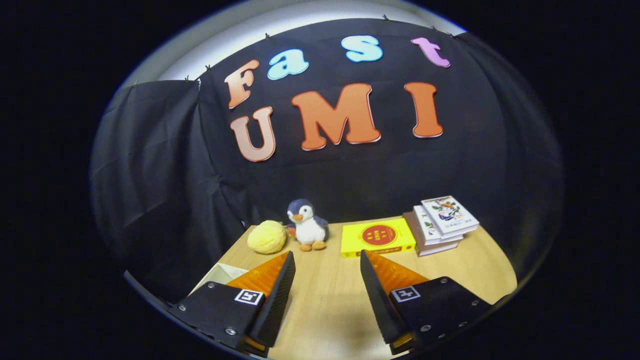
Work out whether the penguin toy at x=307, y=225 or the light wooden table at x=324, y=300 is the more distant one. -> the penguin toy
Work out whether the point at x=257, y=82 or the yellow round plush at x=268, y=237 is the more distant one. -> the point at x=257, y=82
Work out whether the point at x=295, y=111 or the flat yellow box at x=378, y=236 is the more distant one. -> the point at x=295, y=111
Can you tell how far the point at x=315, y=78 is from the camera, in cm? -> roughly 60.1 centimetres
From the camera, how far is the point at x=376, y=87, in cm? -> roughly 56.1 centimetres
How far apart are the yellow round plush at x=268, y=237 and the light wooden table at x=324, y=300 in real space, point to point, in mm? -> roughly 338 millimetres
